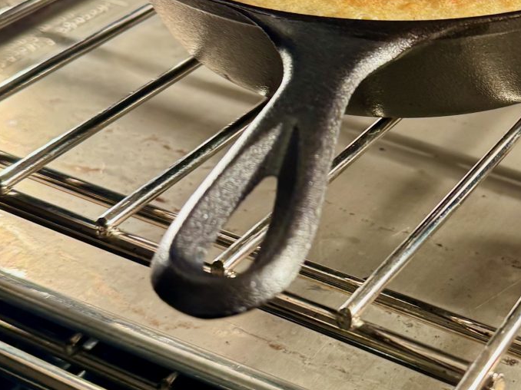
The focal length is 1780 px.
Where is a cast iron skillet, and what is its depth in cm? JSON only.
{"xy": [356, 84], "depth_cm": 65.3}
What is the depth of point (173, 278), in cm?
59.0
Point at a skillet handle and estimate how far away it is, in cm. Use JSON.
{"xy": [264, 156], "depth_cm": 62.4}
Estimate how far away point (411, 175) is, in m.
0.808
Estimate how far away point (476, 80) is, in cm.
70.1
